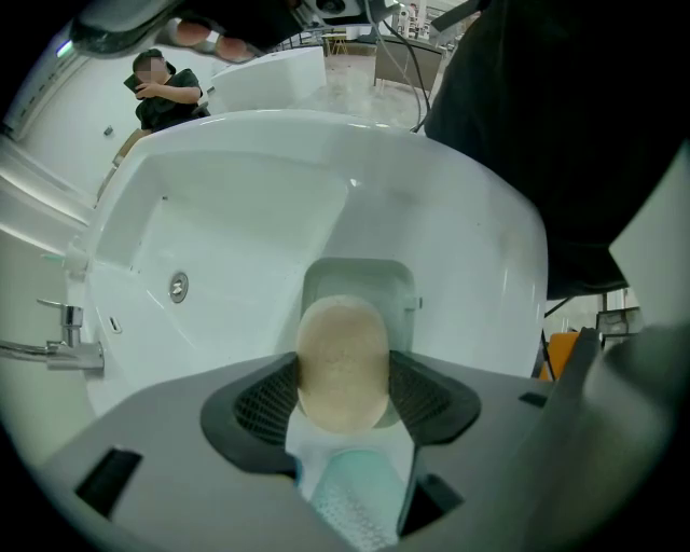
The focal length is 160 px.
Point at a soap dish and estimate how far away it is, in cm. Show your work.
Location: (361, 279)
Endpoints: (303, 282), (415, 310)
Span in pixels = sqrt((415 - 303)**2 + (310 - 282)**2) = 115 px
Real span ~ 8.3 cm
Depth = focal length * real span / span in pixels = 160 * 8.3 / 115 = 11.5 cm
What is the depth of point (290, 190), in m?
0.13
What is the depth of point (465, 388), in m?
0.05
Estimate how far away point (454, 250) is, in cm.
11.7
